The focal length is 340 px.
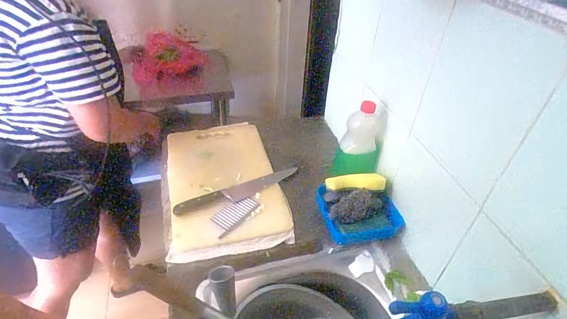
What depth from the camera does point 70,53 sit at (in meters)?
0.708

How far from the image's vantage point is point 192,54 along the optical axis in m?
1.378

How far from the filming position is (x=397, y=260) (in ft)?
2.285

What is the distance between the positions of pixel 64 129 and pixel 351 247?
71.7cm

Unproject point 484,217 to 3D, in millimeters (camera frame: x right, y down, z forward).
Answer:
(301, 87, 512)

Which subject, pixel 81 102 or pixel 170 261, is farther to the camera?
pixel 81 102

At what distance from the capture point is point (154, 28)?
4.589 ft

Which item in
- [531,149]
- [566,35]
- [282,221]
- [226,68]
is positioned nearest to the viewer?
[566,35]

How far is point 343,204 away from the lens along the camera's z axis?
0.724m

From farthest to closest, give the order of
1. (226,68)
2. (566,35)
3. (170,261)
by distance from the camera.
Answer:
(226,68) → (170,261) → (566,35)

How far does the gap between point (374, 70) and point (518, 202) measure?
854mm

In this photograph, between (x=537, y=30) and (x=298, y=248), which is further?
(x=298, y=248)

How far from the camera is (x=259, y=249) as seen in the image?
0.711 m

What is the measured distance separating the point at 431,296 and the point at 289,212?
0.433m

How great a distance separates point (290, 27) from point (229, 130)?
1.142 ft

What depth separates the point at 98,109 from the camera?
78.3 centimetres

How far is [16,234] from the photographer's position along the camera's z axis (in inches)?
34.63

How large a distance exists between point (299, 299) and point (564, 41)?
591 mm

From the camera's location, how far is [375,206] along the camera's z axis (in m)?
0.716

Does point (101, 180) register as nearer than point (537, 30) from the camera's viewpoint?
No

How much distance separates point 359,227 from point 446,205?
0.588 feet

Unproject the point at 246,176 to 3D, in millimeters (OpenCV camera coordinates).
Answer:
(-96, 45, 886)

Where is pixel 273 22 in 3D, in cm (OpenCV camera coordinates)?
(-2.7, -36.2, 90.1)
